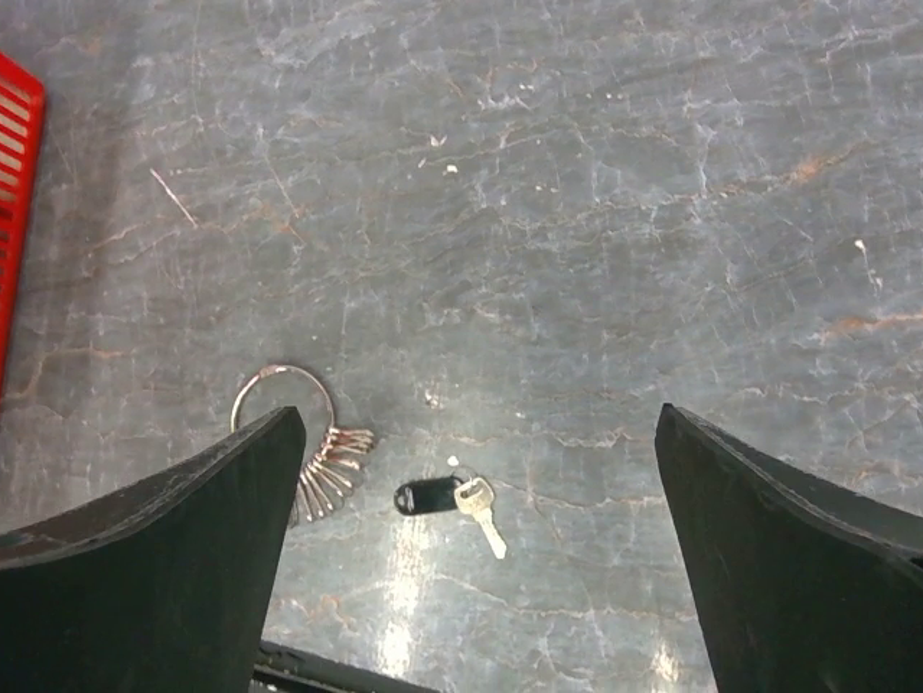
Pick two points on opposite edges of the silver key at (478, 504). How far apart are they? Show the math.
Real size ≈ 4.8 cm
Edge pixels: (464, 482), (505, 543)
Size in pixels = √((505 − 464)² + (543 − 482)²) = 73 px
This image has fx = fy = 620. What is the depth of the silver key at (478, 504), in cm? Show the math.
Distance from the camera = focal length × real size ÷ size in pixels = 620 × 4.8 ÷ 73 = 40.8 cm
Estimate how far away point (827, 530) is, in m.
0.08
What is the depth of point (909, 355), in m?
0.36
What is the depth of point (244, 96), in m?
0.48
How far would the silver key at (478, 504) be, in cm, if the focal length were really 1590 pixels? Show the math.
Distance from the camera = focal length × real size ÷ size in pixels = 1590 × 4.8 ÷ 73 = 104.5 cm
